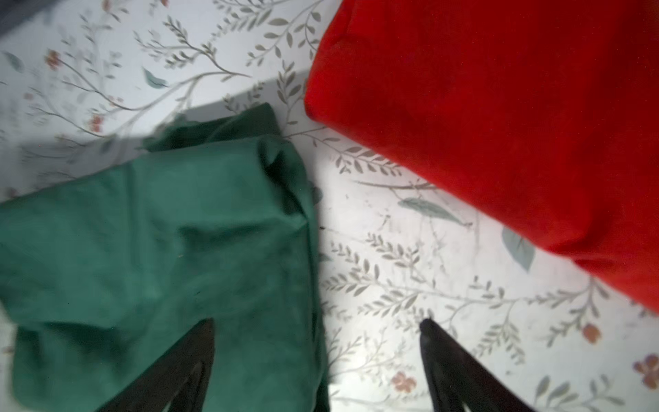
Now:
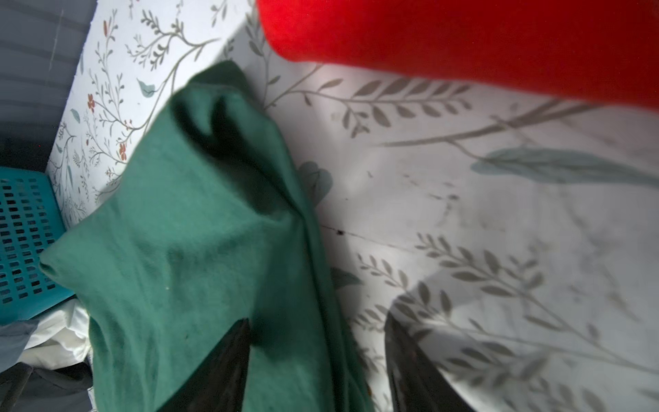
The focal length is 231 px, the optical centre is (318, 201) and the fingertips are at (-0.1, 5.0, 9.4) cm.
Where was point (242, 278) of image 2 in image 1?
[256, 253]
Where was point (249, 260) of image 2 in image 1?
[262, 242]
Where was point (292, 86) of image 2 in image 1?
[305, 131]
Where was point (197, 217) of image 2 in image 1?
[226, 208]
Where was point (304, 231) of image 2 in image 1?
[307, 230]
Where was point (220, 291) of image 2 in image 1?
[236, 262]
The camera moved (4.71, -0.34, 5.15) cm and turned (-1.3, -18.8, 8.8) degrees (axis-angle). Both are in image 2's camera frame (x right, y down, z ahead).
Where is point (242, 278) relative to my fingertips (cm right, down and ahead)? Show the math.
Match in image 1: (256, 253)
Lens distortion: small
Corrected for the turn = (256, 253) rotated by (1.3, 18.8, -8.8) degrees = (341, 249)
Parallax in x = 341 − 242 = 99 px
Pixels from centre = 341 − 318 = 23 px
Depth = (focal length × move right − pixels from centre × move ahead) / parallax = (231 × 4.71 − 23 × 5.15) / 99 = (1088.01 − 118.45) / 99 = 969.56 / 99 = 9.8 cm
Right of the camera ≈ -3.2 cm
Down from the camera ≈ 3.1 cm
From the fingertips = (right, down, depth) − fingertips = (-3.2, 3.1, 9.8) − (-0.1, 5.0, 9.4) = (-3.1, -1.9, 0.4) cm
Would closing now pinch that exact spot? maybe
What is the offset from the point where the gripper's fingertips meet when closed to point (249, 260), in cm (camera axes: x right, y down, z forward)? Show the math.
Match in image 1: (262, 242)
Lens distortion: small
Corrected for the turn = (262, 242) rotated by (1.3, 18.8, -8.8) degrees = (345, 238)
Parallax in x = 345 − 249 = 96 px
Pixels from centre = 345 − 318 = 27 px
Depth = (focal length × move right − pixels from centre × move ahead) / parallax = (231 × 4.71 − 27 × 5.15) / 96 = (1088.01 − 139.05) / 96 = 948.96 / 96 = 9.9 cm
Right of the camera = (x − centre x) × depth / focal length = (249 − 318) × 9.9 / 231 = -3.0 cm
Down from the camera = (y − centre y) × depth / focal length = (260 − 201) × 9.9 / 231 = 2.5 cm
From the fingertips = (right, down, depth) − fingertips = (-3.0, 2.5, 9.9) − (-0.1, 5.0, 9.4) = (-2.9, -2.5, 0.5) cm
Would closing now pinch that exact spot? no
